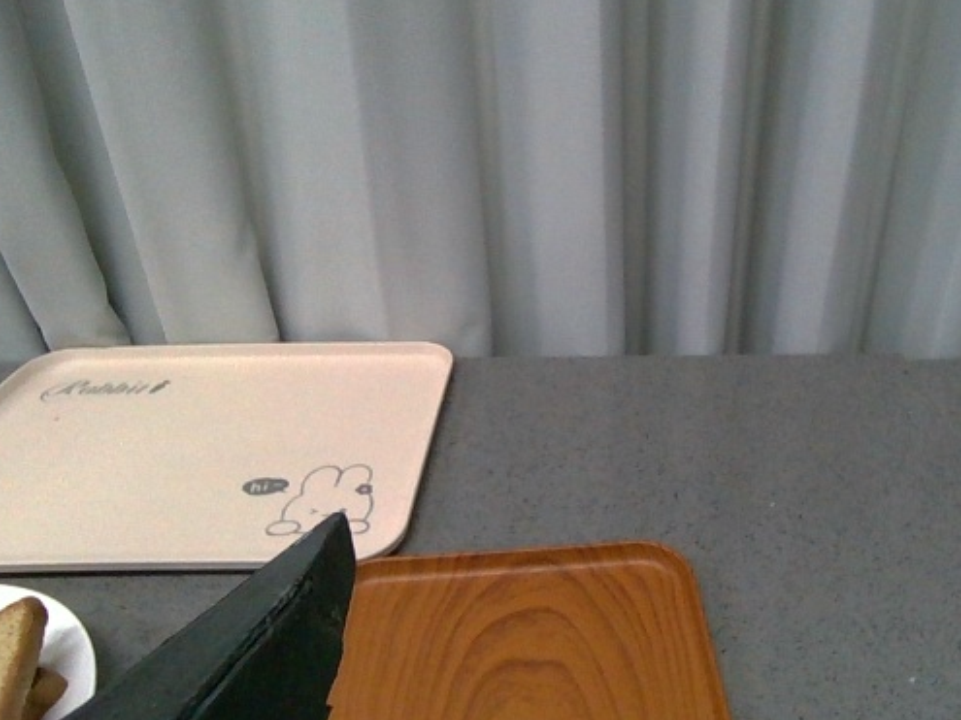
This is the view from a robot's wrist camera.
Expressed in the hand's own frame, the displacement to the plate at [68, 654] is 27.9 centimeters left, 26.0 centimeters down and 18.8 centimeters forward.
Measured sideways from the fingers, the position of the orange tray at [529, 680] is 4.2 centimeters left.
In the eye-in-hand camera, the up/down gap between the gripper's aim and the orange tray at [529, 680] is 27.7 centimeters down.
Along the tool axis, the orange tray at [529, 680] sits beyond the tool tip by 18.8 centimeters.
